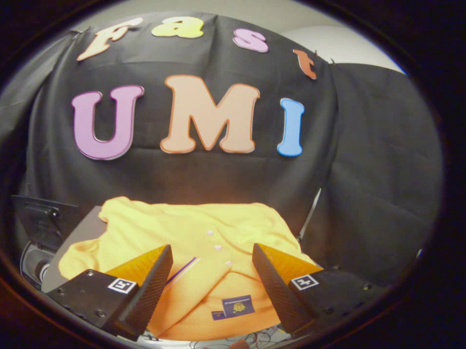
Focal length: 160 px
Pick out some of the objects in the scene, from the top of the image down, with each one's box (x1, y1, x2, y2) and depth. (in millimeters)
- beige letter M: [160, 75, 260, 153], 431 mm
- purple letter U: [71, 85, 144, 160], 384 mm
- blue letter I: [277, 98, 305, 157], 610 mm

